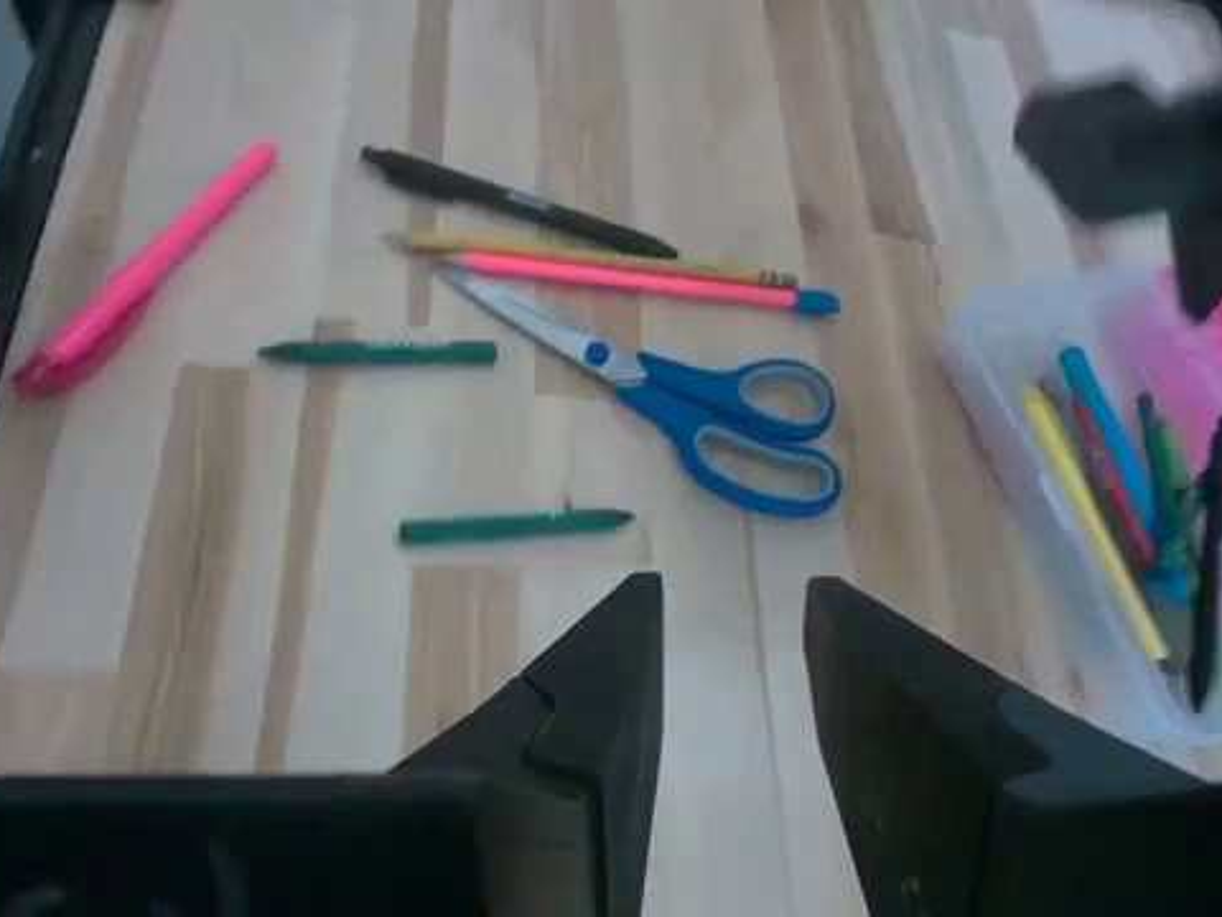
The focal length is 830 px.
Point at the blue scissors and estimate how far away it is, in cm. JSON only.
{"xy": [683, 396], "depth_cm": 35.2}
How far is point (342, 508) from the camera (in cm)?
29.9
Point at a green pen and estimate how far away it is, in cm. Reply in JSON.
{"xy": [467, 531], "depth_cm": 30.6}
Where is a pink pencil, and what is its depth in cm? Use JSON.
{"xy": [87, 340], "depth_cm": 28.7}
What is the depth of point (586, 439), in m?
0.34
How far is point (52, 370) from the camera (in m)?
0.28
